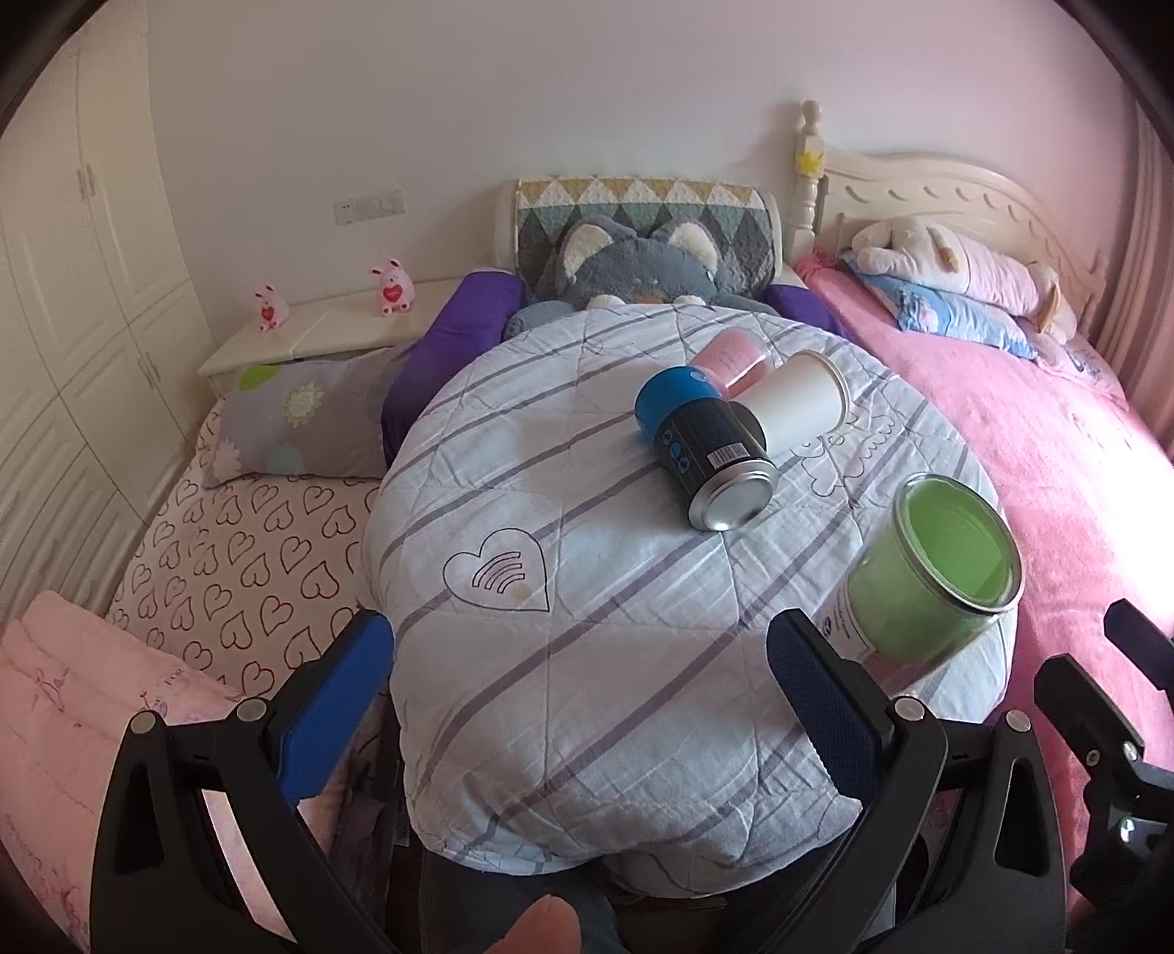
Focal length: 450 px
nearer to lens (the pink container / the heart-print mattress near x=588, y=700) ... the heart-print mattress
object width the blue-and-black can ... 58 mm
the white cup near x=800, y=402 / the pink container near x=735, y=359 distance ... 68 mm
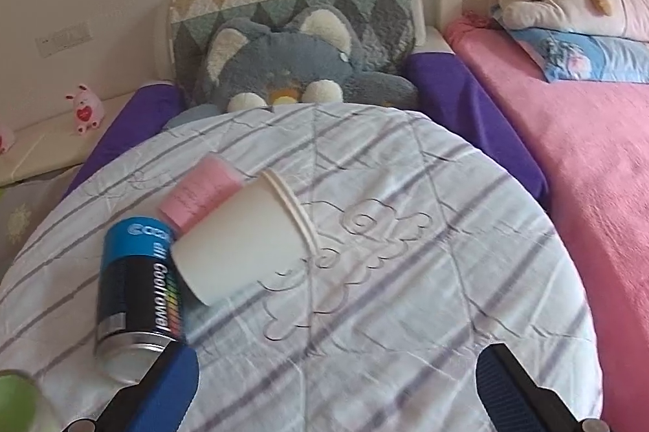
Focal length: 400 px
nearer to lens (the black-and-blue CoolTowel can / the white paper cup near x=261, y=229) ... the black-and-blue CoolTowel can
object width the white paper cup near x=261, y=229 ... 61 mm
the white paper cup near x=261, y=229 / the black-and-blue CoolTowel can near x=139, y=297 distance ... 93 mm
